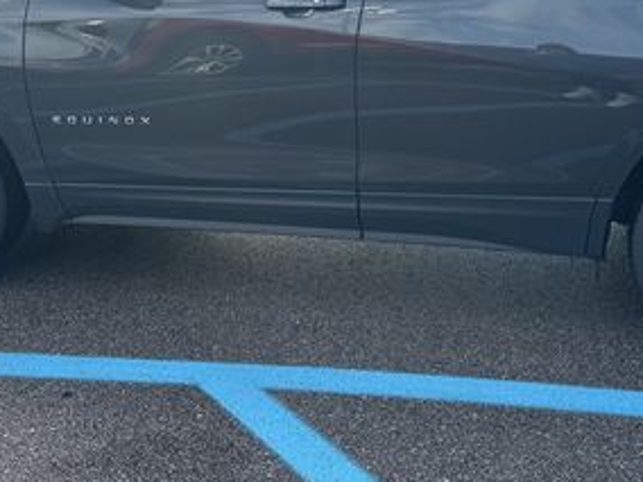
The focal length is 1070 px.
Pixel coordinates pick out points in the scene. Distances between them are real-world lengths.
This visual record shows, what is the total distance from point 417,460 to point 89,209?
1571 mm

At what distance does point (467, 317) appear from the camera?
3854mm

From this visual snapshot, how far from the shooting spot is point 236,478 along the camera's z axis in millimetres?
2971

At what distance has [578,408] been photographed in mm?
3270

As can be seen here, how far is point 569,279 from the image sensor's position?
4.15 meters

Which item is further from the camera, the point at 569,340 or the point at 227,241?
the point at 227,241

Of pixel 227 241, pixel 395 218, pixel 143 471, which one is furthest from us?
pixel 227 241

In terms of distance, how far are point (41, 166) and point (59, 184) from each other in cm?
9

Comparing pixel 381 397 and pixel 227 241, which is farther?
pixel 227 241

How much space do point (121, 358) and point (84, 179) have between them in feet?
2.15

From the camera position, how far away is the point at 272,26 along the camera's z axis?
3.40 metres

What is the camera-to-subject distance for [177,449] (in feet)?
10.2

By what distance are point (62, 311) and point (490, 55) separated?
71.7 inches

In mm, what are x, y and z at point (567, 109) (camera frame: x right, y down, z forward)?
(770, -410, 3290)

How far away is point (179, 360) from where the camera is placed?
360 centimetres

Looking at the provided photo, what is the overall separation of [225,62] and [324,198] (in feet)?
1.86

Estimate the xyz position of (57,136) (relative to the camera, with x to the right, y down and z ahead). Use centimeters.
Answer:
(-92, -37, 376)

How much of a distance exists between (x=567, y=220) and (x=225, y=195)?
1.17 m

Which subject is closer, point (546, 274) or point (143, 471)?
point (143, 471)

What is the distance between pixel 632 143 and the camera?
3.30m

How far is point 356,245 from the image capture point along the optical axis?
14.8 feet

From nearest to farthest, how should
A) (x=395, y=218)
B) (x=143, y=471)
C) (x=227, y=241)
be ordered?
(x=143, y=471) < (x=395, y=218) < (x=227, y=241)

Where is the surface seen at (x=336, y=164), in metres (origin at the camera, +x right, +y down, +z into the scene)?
(0.05, -0.26, 3.56)
